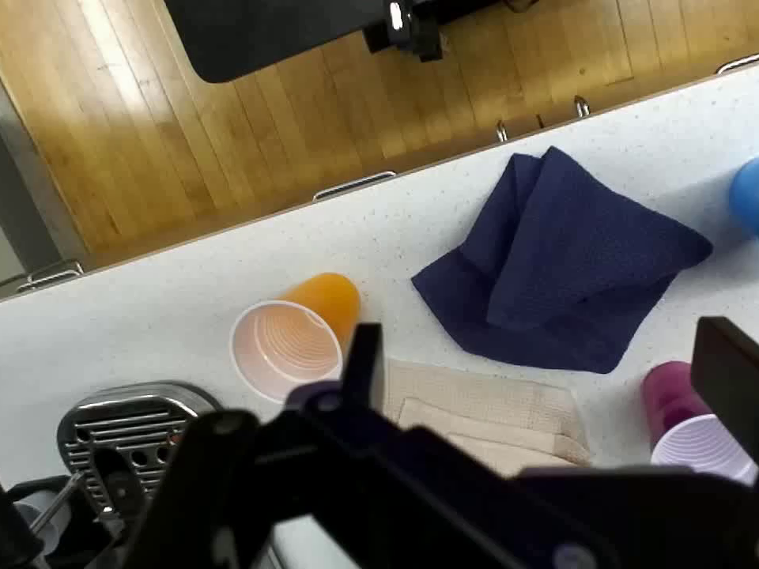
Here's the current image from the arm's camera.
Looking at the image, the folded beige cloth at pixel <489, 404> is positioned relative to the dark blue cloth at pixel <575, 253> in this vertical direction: down.
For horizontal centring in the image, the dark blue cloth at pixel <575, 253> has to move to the left.
